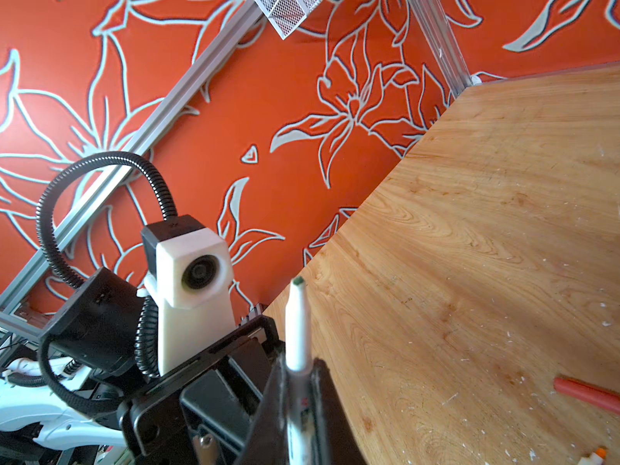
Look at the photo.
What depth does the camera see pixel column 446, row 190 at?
It's roughly 47.6 centimeters from the lens.
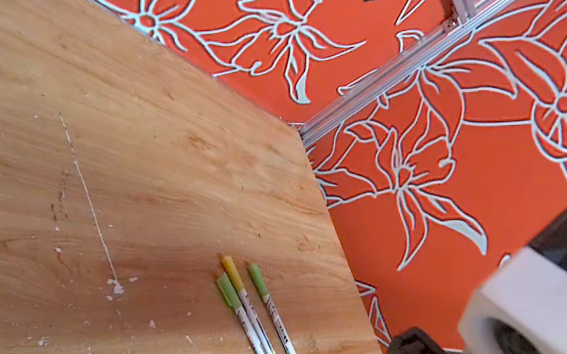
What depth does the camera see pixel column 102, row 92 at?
It's roughly 51.5 centimeters from the lens.
